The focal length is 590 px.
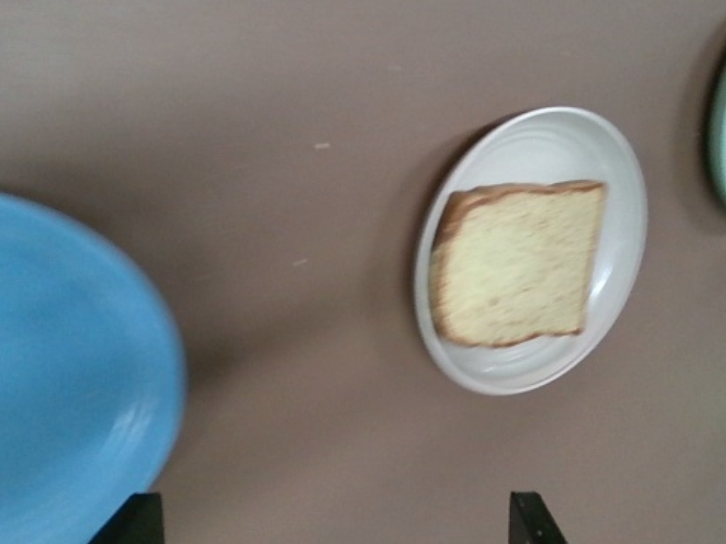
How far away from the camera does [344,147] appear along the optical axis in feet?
1.094

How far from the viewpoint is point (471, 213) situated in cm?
35.9

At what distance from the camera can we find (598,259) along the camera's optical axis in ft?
1.434

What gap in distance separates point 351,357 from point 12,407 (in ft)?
0.611

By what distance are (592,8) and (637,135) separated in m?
0.104

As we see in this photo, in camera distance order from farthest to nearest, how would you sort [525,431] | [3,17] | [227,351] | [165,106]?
1. [525,431]
2. [227,351]
3. [165,106]
4. [3,17]

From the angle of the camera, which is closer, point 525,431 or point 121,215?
point 121,215

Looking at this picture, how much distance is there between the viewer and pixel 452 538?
0.469 m

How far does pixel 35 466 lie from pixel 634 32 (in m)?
0.462

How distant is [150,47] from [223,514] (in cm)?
27.0

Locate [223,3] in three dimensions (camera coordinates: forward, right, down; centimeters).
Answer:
(28.4, -6.7, -12.9)

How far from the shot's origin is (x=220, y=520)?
14.25 inches

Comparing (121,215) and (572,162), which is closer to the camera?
(121,215)

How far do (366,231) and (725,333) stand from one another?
0.435 meters

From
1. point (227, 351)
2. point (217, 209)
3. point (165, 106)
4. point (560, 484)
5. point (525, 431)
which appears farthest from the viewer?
point (560, 484)

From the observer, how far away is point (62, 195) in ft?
0.900

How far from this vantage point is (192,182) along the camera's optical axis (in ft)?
0.986

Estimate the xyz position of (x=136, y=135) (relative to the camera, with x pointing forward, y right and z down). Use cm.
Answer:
(28.2, -10.8, -6.5)

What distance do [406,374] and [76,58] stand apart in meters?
0.264

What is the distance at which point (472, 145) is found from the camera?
372mm

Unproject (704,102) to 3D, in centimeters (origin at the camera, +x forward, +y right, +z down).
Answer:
(46.5, 27.5, -13.7)

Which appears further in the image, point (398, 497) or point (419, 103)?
point (398, 497)

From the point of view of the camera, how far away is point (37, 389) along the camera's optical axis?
0.938 feet
